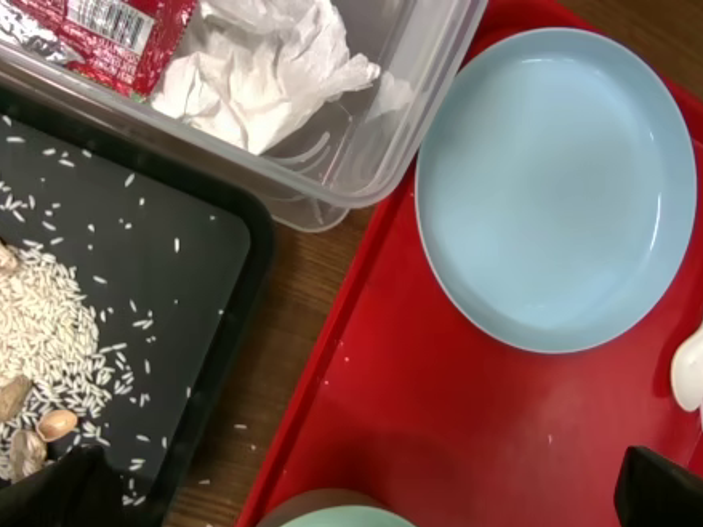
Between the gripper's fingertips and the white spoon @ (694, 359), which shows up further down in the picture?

In the picture, the gripper's fingertips appear further down.

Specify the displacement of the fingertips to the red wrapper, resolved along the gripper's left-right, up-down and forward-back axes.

10.6 centimetres to the left, 7.4 centimetres up and 17.8 centimetres forward in the hand's frame.

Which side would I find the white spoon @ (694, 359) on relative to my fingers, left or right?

Right, I think.

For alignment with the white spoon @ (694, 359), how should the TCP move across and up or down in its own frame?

The in-plane displacement from the gripper axis to the white spoon @ (694, 359) amounts to 21.9 centimetres to the right and 12.2 centimetres down.

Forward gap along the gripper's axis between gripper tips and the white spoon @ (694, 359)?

It's 22.0 centimetres.

